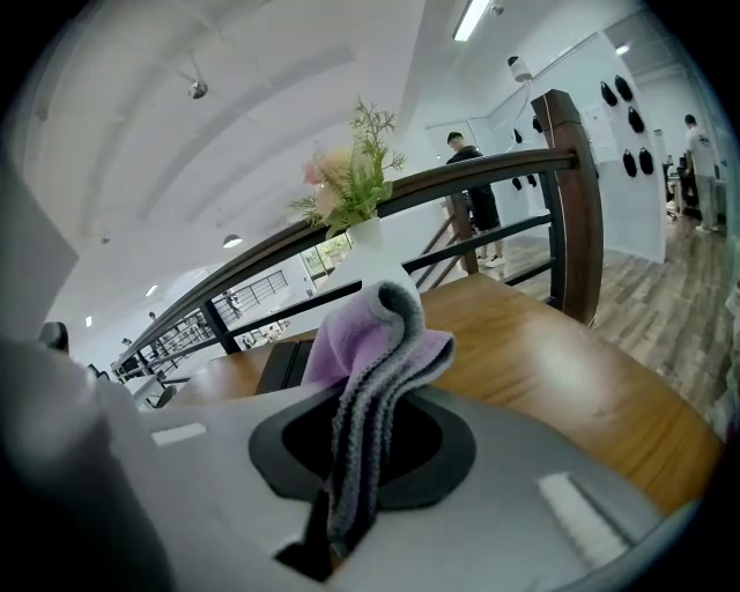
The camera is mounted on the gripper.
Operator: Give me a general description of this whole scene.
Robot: A gripper's wide-angle camera looks over a brown wooden table beside a dark railing, with a folded cloth in front and a vase of flowers behind it. Beyond the railing is a bright, white-walled indoor space with a wood-look floor. A few people are standing in the background, and dark objects hang on a wall to the right.
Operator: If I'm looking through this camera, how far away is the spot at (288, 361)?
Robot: roughly 20.1 cm
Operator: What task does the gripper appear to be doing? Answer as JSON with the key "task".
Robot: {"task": "handling a cloth at a wooden table"}
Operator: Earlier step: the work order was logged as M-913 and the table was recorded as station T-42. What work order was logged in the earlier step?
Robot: The work order was logged as M-913.
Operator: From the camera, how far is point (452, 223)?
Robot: roughly 195.5 cm
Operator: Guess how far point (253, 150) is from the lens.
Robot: roughly 301.8 cm
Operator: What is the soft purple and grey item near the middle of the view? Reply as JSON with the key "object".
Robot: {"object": "cloth"}
